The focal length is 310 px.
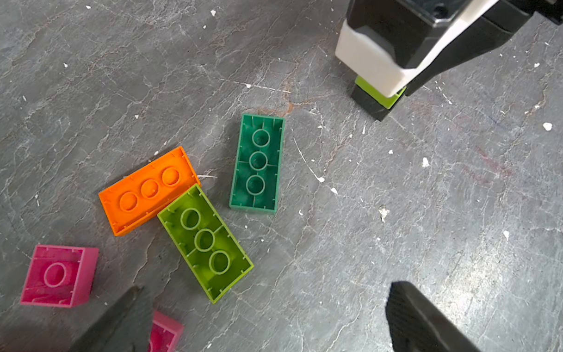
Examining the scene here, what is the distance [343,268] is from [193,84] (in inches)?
6.92

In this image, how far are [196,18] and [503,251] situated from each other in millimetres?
299

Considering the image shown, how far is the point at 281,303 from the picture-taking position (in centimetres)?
22.2

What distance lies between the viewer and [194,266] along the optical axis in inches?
7.94

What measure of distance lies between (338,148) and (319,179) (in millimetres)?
28

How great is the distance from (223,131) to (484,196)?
205mm

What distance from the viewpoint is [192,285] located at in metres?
0.22

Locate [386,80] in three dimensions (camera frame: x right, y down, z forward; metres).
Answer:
(0.038, -0.033, 0.111)

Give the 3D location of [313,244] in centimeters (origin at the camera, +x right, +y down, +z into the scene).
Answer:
(2.2, 4.4, 23.1)

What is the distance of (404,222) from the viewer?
0.777 feet

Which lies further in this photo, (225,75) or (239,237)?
(225,75)

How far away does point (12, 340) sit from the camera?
208mm

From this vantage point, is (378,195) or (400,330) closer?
(400,330)

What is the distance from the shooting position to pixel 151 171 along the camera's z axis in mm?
224

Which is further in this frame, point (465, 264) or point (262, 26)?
point (262, 26)

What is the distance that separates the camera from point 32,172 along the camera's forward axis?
0.23 metres

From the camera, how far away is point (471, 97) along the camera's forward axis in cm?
26.2

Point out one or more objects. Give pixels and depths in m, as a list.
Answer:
- long lime brick (204,241): 0.211 m
- dark green brick (256,162): 0.224 m
- orange brick (147,192): 0.222 m
- pink square (59,275): 0.203 m
